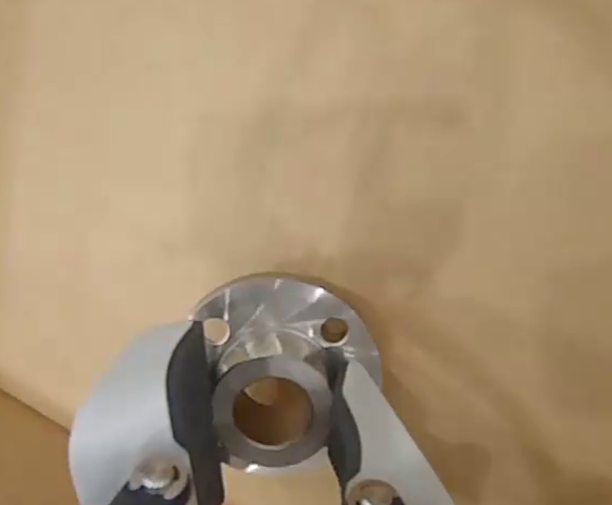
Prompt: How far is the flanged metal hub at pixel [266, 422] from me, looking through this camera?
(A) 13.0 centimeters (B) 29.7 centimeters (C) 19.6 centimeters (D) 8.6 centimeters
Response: A

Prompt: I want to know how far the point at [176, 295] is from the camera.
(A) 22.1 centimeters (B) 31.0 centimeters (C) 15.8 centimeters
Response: C

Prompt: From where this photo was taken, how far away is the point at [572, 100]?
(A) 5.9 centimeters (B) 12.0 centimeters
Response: B

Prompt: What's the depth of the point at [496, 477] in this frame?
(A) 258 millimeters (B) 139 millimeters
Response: B

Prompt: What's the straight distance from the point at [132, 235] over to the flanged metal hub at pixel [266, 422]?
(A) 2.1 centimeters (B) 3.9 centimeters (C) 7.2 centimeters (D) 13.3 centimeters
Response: C

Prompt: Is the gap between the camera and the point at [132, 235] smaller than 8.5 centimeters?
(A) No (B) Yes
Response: A

